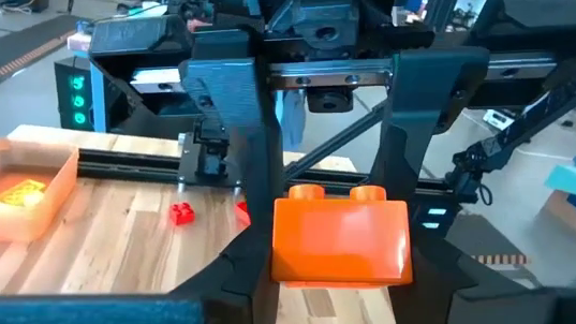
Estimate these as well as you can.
[INFO] point <540, 221> depth estimate: 2562 mm
[INFO] nearest pick (point <518, 225>, point <139, 143>): Point <139, 143>
[INFO] nearest pick (point <28, 44>, point <320, 4>): Point <320, 4>
[INFO] point <54, 224> range from camera: 528 mm
[INFO] point <320, 4> → point <482, 142> length: 785 mm
[INFO] spatial distance point <518, 225> to point <540, 221>: 289 mm
